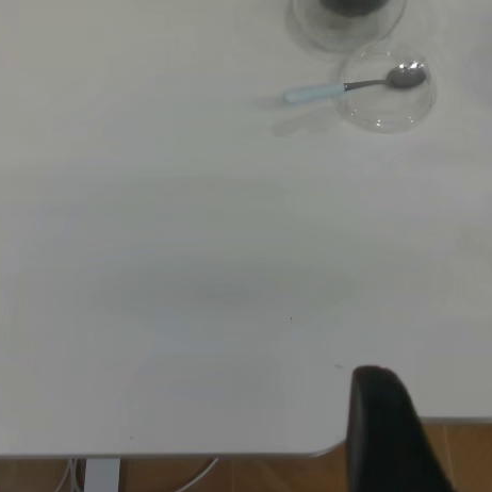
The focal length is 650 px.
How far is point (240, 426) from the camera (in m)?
0.469
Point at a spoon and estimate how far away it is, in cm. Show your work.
Position in the image: (409, 75)
Edges: (287, 103), (425, 71)
Span in the image = √((425 - 287)² + (103 - 71)²) = 142 px
True span ≈ 12.9 cm
Depth = focal length · true span / span in the image = 650 · 12.9 / 142 = 59.0 cm
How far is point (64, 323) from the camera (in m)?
0.499
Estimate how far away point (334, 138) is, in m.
0.566
